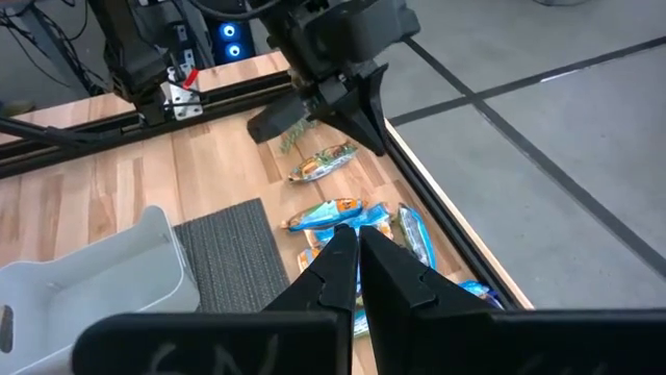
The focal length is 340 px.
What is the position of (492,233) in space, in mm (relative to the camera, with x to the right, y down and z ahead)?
(681, 200, 1423)

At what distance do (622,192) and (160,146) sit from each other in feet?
6.19

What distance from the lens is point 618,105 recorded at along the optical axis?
190.5cm

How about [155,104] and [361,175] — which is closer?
[361,175]

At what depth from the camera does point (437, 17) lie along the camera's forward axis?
8.593 feet

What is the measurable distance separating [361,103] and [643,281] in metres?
1.56

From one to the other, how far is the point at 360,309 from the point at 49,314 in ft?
1.27

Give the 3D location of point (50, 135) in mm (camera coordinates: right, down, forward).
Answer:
(-470, -84, 564)

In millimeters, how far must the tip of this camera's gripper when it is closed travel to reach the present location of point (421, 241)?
360

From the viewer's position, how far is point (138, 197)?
549 millimetres

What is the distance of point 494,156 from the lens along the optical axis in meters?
1.69

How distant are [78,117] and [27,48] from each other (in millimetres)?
1196

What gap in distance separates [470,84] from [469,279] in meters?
1.91

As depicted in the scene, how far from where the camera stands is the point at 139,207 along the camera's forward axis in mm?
537

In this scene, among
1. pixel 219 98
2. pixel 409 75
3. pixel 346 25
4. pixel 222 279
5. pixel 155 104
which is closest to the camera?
pixel 346 25

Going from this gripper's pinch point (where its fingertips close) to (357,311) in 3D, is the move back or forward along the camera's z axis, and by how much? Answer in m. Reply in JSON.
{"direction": "forward", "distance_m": 0.297}

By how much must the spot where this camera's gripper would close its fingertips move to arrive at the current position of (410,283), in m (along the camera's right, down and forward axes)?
(0.006, 0.001, -0.040)

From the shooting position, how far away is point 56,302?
17.11 inches

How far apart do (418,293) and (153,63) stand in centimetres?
61.8

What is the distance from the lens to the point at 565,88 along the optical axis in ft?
6.63

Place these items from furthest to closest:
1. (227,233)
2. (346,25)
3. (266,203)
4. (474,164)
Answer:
(474,164) > (266,203) > (227,233) > (346,25)

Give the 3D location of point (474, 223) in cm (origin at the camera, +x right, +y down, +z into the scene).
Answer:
(61.6, 15.9, 145.7)

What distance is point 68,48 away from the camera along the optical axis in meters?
1.44

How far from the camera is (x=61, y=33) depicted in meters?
1.39

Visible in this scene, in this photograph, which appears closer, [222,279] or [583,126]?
[222,279]

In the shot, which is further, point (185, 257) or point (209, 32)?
point (209, 32)

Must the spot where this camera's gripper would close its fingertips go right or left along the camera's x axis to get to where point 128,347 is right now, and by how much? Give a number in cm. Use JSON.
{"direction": "left", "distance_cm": 3.1}
